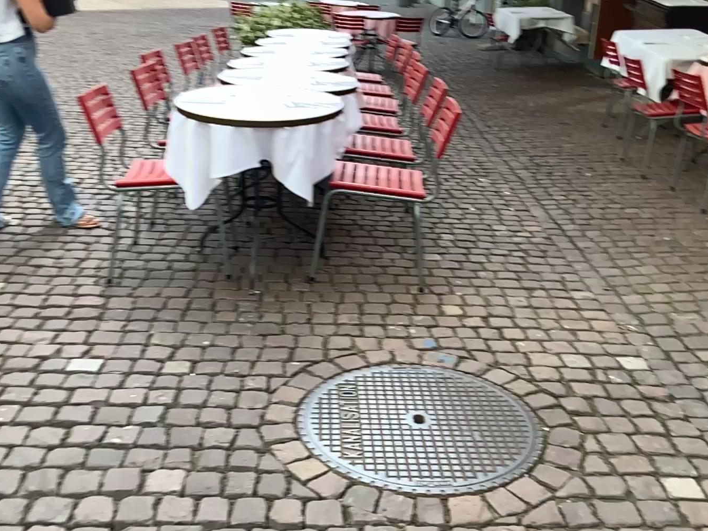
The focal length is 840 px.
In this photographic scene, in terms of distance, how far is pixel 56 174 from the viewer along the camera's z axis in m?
4.06

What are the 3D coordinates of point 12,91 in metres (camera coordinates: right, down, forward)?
(-1.60, -0.81, 3.91)

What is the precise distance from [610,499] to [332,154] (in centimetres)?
187

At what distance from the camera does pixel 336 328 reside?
318 cm

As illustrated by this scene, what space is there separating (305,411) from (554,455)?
0.74 m

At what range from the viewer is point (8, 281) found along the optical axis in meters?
3.47

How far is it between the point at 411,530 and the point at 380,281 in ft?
5.70

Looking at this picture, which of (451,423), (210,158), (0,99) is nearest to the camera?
(451,423)

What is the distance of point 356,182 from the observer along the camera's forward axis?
3.58 meters

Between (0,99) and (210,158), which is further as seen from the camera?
(0,99)

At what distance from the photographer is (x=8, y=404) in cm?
252

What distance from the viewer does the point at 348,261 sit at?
154 inches

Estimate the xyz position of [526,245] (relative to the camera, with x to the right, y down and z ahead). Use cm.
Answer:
(87, -10, 424)

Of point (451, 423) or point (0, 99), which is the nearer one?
point (451, 423)

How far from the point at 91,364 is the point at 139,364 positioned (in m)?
0.15

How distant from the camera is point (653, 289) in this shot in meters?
3.69

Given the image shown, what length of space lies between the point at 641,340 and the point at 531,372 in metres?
0.55

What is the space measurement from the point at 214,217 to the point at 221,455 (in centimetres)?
205

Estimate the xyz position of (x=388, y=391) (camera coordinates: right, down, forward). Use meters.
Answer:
(0.11, 0.41, 2.71)

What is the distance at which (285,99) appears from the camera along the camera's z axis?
3.53 meters

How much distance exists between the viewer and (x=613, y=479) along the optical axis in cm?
230

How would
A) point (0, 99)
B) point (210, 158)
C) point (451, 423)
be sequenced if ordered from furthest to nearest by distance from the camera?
point (0, 99) → point (210, 158) → point (451, 423)
